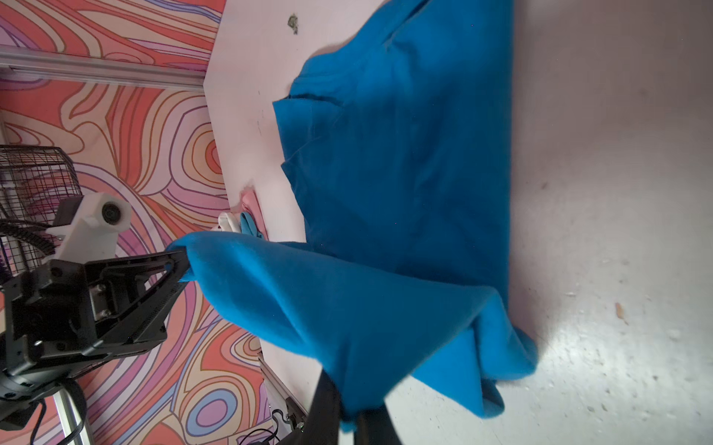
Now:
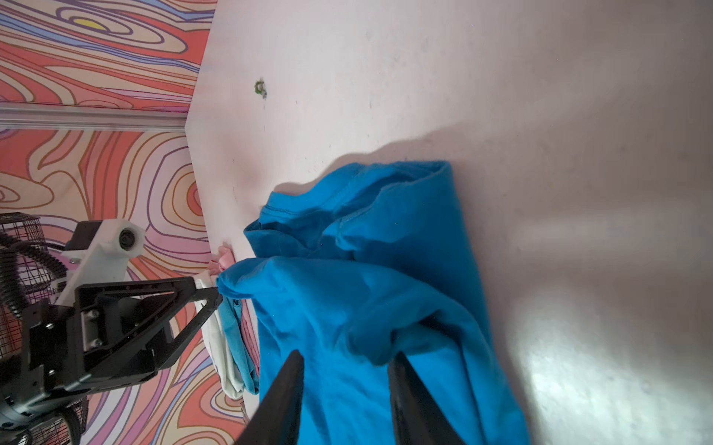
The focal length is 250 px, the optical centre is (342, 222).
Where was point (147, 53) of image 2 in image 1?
[173, 0]
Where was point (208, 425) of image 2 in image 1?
[229, 371]
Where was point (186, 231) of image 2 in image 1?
[205, 188]
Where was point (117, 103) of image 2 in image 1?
[140, 57]
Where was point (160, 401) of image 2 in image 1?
[185, 345]
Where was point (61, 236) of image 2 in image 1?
[93, 184]
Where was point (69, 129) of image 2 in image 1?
[96, 82]
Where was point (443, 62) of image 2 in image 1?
out of view
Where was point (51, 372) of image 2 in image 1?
moved
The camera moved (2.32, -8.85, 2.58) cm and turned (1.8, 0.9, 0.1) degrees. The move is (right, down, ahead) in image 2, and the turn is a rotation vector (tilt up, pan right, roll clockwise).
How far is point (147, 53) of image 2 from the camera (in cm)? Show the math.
Same point in image 1: (173, 0)
Lens distortion: small, but non-square pixels can throw off triangulation
Depth by eye ~ 41.5 cm
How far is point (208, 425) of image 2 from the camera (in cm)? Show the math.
Same point in image 1: (229, 371)
Lens distortion: small, but non-square pixels can throw off triangulation
Depth by eye ~ 64.9 cm
